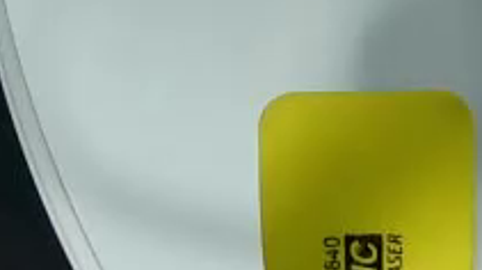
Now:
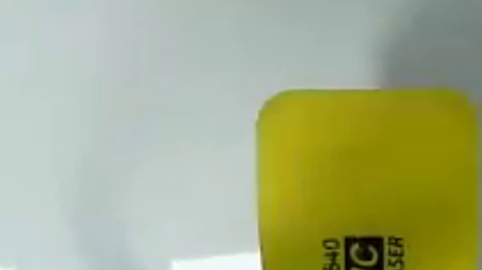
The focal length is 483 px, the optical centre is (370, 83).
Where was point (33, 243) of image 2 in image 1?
[282, 20]
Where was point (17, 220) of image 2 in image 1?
[252, 7]
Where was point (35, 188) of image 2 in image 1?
out of view
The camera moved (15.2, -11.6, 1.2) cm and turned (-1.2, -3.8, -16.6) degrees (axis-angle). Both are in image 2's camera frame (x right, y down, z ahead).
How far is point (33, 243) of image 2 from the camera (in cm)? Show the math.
Same point in image 1: (282, 20)
Lens distortion: too large to triangulate
Estimated depth: about 18.5 cm
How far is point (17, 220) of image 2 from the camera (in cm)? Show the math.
Same point in image 1: (252, 7)
Lens distortion: too large to triangulate
Estimated depth: about 18.7 cm
